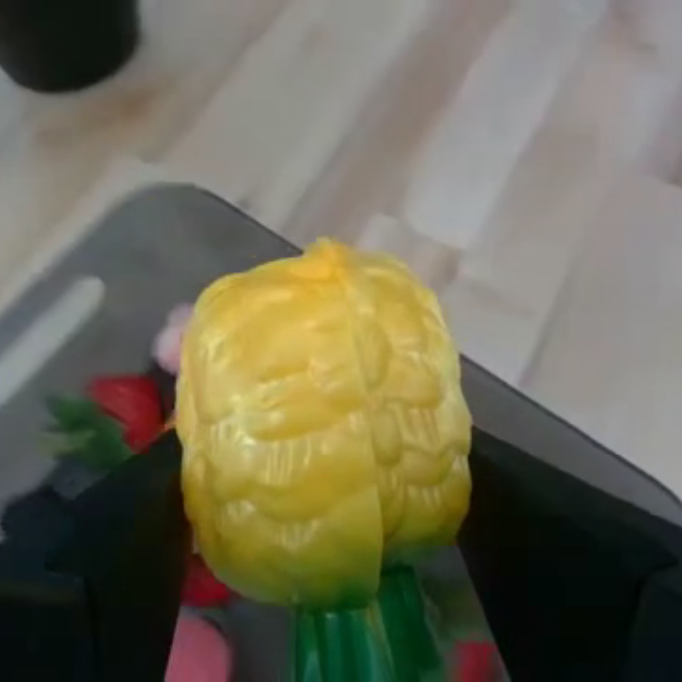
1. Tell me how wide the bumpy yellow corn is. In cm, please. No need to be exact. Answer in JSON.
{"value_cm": 4}
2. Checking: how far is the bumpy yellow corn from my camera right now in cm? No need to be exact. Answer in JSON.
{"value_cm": 8}
